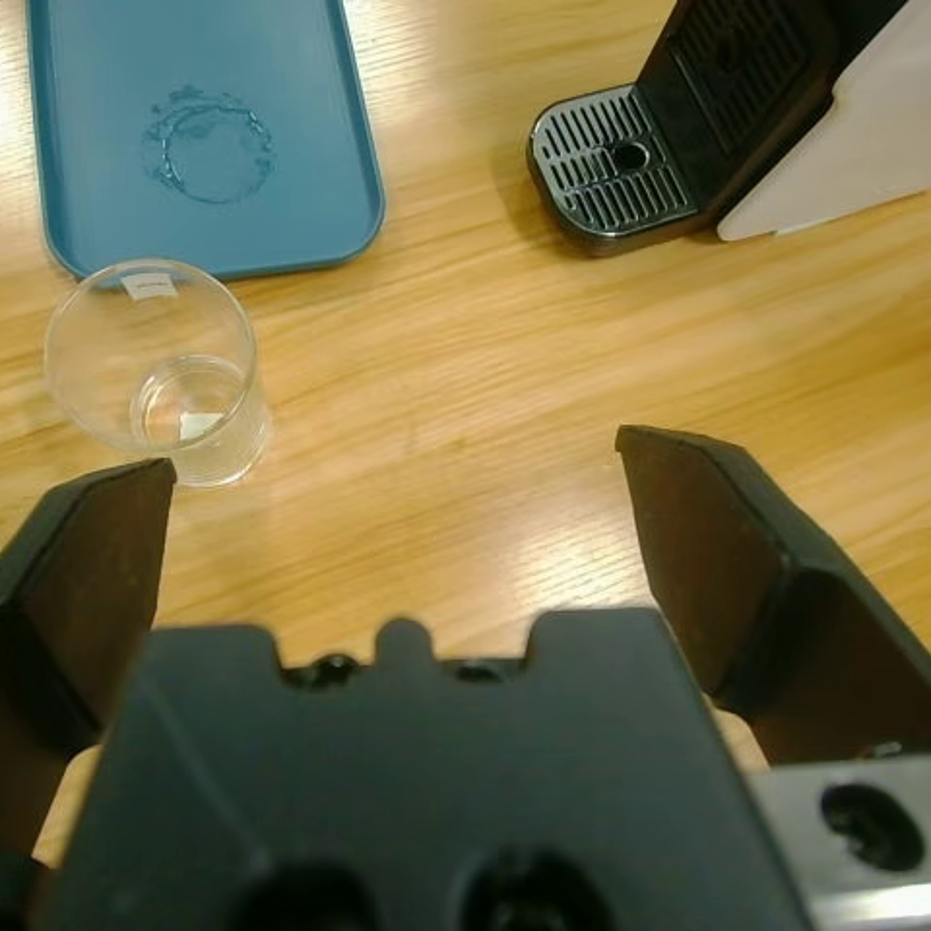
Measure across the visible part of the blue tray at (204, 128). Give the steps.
True size ≈ 17.1 cm
Edge pixels: (37, 138), (369, 138)
Apparent size = 369 − 37 = 332 px
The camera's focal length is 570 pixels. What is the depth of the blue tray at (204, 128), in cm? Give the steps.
Depth = focal length × true size ÷ apparent size = 570 × 17.1 ÷ 332 = 29.4 cm
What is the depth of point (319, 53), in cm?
32.3
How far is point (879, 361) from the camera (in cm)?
32.8
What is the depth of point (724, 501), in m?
0.085
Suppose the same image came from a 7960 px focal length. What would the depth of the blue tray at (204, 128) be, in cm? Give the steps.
Depth = focal length × true size ÷ apparent size = 7960 × 17.1 ÷ 332 = 410.0 cm
